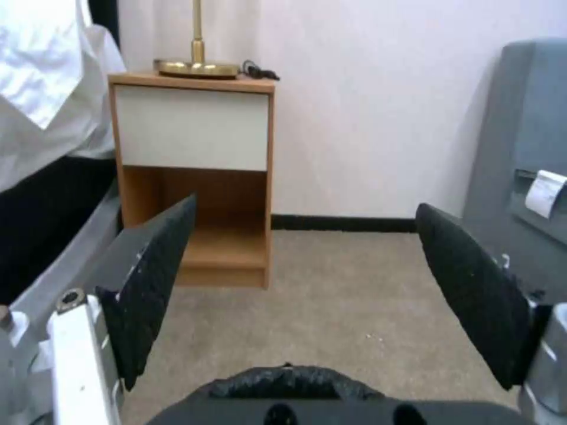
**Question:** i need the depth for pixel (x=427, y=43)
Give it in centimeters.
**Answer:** 100.8 cm

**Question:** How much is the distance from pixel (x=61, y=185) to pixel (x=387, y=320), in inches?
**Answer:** 31.3 in

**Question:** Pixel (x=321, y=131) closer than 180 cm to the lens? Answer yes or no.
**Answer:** yes

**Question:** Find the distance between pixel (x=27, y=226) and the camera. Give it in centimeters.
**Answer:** 47.6 cm

